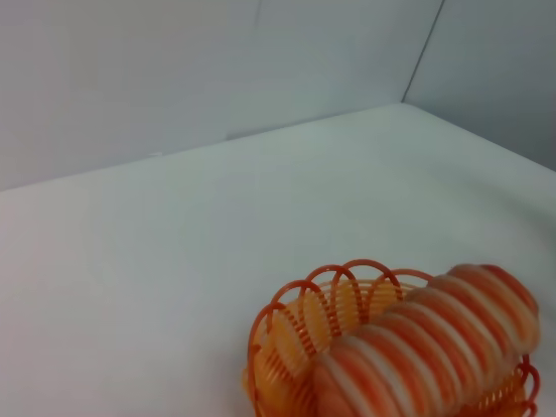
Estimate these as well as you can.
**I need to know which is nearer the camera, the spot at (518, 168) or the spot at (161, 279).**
the spot at (161, 279)

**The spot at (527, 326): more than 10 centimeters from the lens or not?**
yep

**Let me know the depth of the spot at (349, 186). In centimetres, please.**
approximately 57.6 centimeters

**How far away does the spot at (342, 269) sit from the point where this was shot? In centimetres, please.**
approximately 34.3 centimeters

